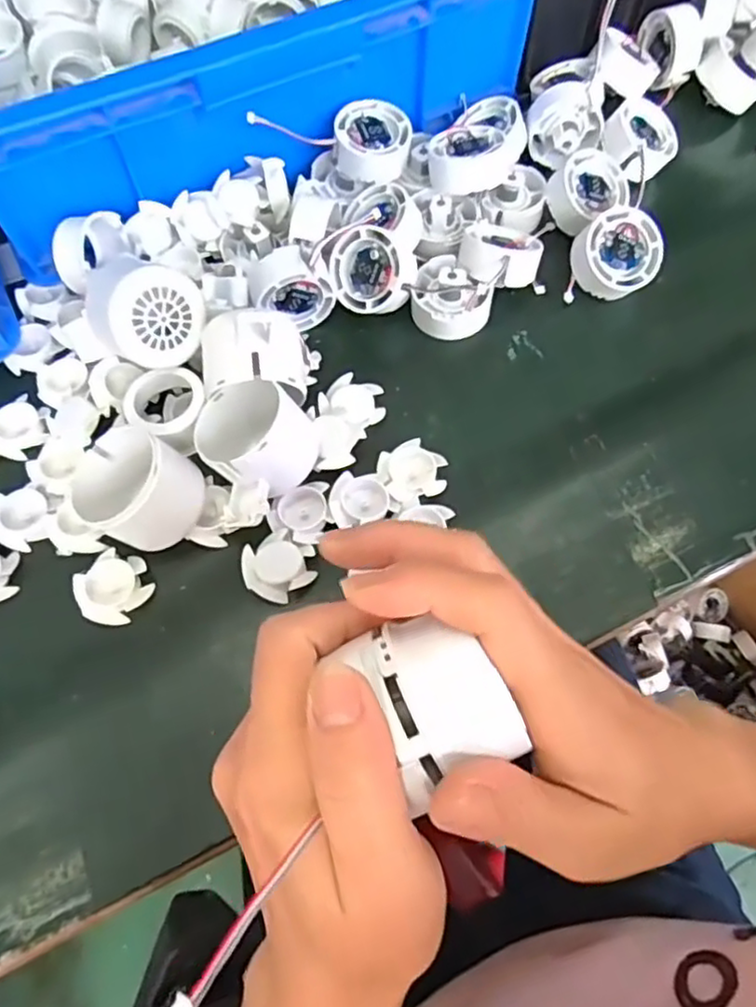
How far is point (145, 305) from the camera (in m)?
0.363
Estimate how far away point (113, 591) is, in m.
0.360
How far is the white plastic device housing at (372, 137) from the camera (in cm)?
46.8
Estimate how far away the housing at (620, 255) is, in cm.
44.2
